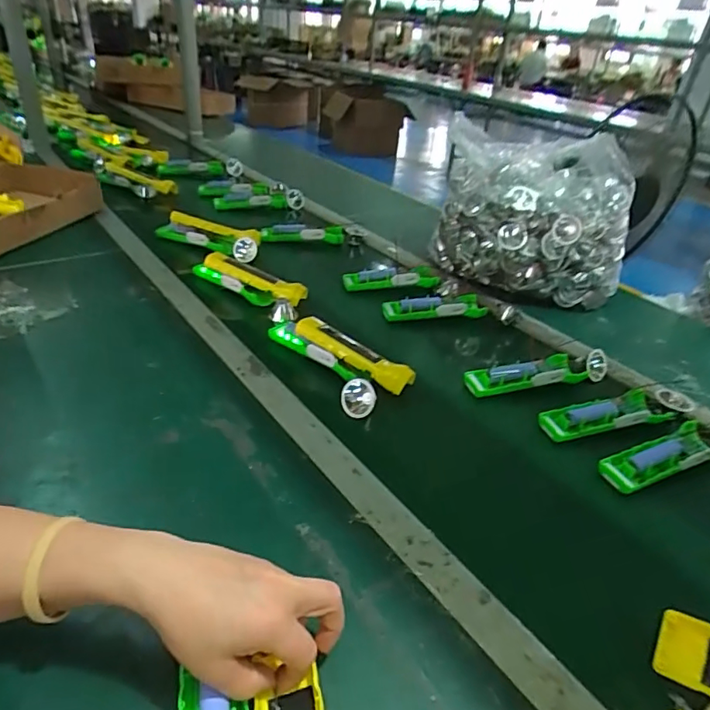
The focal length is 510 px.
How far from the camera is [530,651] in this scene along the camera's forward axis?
377 millimetres

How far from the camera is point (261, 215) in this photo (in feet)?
3.90

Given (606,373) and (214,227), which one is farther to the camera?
(214,227)

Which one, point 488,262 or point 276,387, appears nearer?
point 276,387

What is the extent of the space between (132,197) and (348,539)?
1.04 metres

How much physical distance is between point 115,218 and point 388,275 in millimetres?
590

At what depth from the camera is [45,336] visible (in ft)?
2.24

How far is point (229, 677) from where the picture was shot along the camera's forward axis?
0.991ft

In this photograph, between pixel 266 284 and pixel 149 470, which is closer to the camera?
pixel 149 470

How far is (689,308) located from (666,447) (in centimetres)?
61.6

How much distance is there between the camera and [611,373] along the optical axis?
2.353 feet

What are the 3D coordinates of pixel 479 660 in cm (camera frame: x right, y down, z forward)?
(9.1, 22.3, 37.3)

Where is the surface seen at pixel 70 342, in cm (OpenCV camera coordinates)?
(-37.3, -1.6, 66.8)

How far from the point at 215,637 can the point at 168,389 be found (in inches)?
14.08

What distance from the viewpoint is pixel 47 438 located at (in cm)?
54.0

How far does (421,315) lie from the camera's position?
789 mm

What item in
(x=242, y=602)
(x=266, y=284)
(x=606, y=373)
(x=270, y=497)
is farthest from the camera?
(x=266, y=284)

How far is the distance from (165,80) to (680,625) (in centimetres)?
250.3

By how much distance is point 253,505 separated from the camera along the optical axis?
0.47 meters

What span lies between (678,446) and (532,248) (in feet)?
1.26

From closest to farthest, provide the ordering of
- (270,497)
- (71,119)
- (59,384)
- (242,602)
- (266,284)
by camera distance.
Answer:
(242,602)
(270,497)
(59,384)
(266,284)
(71,119)

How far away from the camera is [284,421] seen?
1.872ft

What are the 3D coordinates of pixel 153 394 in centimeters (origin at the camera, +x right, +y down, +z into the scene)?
(-23.4, 4.6, 59.2)
